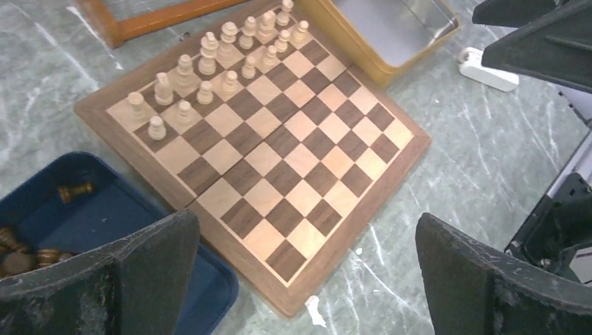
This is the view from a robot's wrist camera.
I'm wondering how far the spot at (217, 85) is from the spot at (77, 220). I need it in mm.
190
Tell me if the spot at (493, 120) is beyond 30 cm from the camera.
Yes.
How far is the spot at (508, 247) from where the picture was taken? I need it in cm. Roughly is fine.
48
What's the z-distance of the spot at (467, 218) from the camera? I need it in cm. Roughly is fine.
48
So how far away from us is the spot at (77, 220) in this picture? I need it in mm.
348
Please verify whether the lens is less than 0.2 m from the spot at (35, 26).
No.
